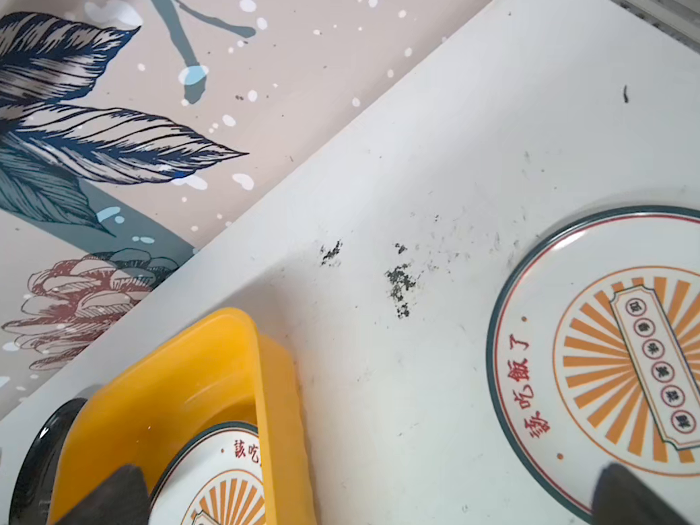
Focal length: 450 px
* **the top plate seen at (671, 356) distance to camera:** 26.7 centimeters
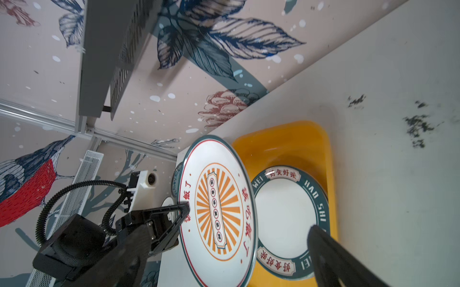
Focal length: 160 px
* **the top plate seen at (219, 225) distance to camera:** 20.6 centimeters
